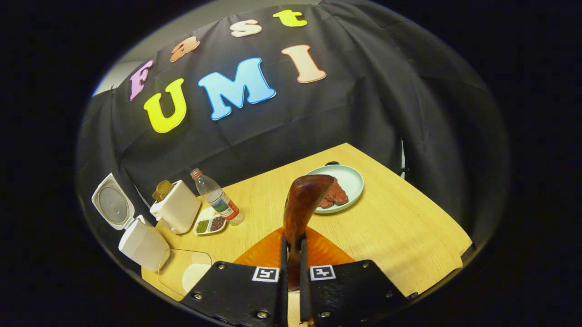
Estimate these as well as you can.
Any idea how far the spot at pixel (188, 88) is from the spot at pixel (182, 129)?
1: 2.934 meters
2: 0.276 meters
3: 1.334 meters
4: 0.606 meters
2: 0.276 meters
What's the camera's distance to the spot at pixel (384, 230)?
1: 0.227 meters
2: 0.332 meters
1: 0.227 meters
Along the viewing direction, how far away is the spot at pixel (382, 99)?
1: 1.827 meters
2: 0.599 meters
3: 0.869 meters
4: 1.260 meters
2: 0.599 meters
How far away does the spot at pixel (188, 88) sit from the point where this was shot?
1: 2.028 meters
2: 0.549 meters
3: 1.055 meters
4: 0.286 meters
2: 0.549 meters
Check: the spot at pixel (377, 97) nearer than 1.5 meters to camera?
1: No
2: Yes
2: Yes
